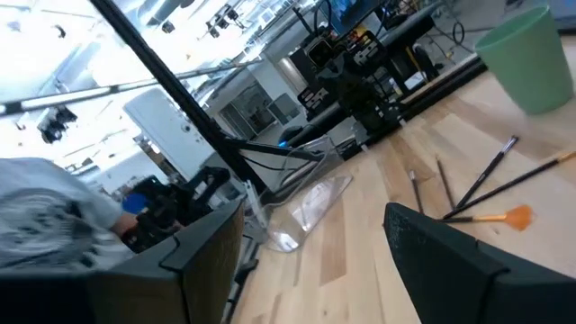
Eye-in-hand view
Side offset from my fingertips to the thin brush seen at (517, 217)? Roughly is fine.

Right: 22 cm.

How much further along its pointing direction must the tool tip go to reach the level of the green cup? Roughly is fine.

30 cm.

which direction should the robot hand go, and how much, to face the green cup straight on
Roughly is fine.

Right: 28 cm and up: 6 cm.

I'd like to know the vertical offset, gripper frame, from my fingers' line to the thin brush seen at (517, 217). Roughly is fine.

Down: 10 cm.

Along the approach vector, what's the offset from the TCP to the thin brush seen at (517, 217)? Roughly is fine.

16 cm.

